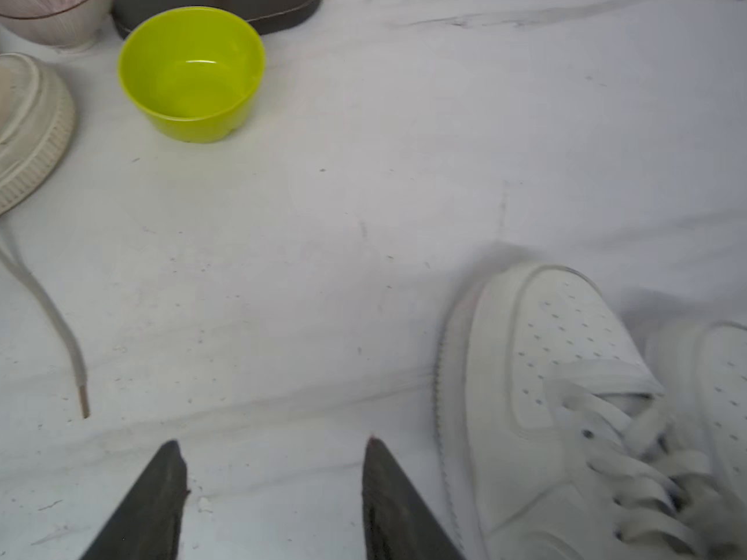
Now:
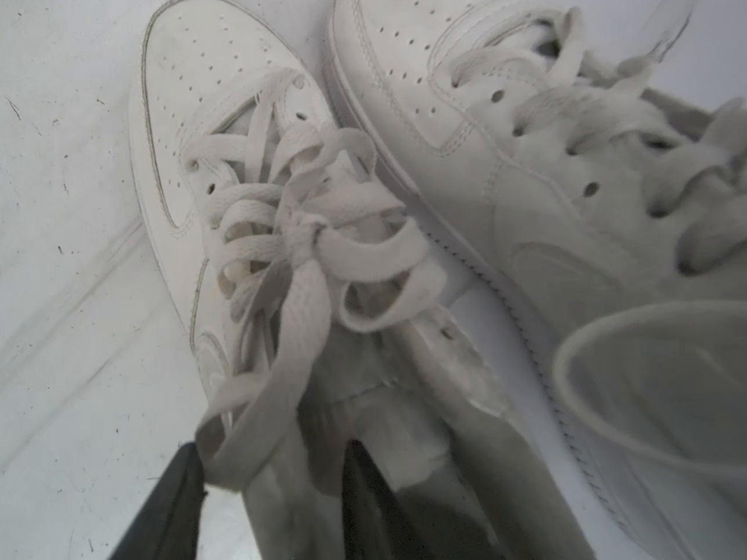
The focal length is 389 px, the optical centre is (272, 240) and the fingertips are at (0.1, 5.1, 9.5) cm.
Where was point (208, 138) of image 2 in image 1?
[597, 395]
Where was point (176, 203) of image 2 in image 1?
[528, 411]
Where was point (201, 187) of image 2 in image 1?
[574, 425]
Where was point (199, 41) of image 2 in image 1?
[582, 313]
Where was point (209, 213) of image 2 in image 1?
[588, 454]
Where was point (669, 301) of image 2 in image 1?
out of view
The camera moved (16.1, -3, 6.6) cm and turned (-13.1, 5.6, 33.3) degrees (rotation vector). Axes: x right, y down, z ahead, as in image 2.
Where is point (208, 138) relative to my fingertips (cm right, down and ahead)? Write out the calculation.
Same point in image 1: (597, 395)
Lens distortion: small
With the camera's turn undone = (597, 395) rotated by (13.1, -5.6, -33.3) degrees = (541, 124)
Shift in x = 541 - 208 = 333 px
Pixels from centre = 541 - 272 = 269 px
Depth = (focal length * move right - pixels from centre * move ahead) / shift = (389 * 16.1 - 269 * 6.6) / 333 = (6262.9 - 1775.4) / 333 = 4487.5 / 333 = 13.5 cm
Right of the camera ~ -2.2 cm
Down from the camera ~ -3.3 cm
From the fingertips = (right, down, depth) - fingertips = (-2.2, -3.3, 13.5) - (0.1, 5.1, 9.5) = (-2.3, -8.4, 4.0) cm
Would closing now pinch that exact spot? no
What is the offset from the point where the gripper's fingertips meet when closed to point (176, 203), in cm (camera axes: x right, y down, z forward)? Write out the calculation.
Same point in image 1: (528, 411)
Lens distortion: small
With the camera's turn undone = (528, 411) rotated by (13.1, -5.6, -33.3) degrees = (495, 171)
Shift in x = 495 - 176 = 319 px
Pixels from centre = 495 - 272 = 223 px
Depth = (focal length * move right - pixels from centre * move ahead) / shift = (389 * 16.1 - 223 * 6.6) / 319 = (6262.9 - 1471.8) / 319 = 4791.1 / 319 = 15.0 cm
Right of the camera = (x - centre x) * depth / focal length = (176 - 272) * 15.0 / 389 = -3.7 cm
Down from the camera = (y - centre y) * depth / focal length = (203 - 240) * 15.0 / 389 = -1.4 cm
From the fingertips = (right, down, depth) - fingertips = (-3.7, -1.4, 15.0) - (0.1, 5.1, 9.5) = (-3.8, -6.5, 5.5) cm
Would closing now pinch that exact spot? no
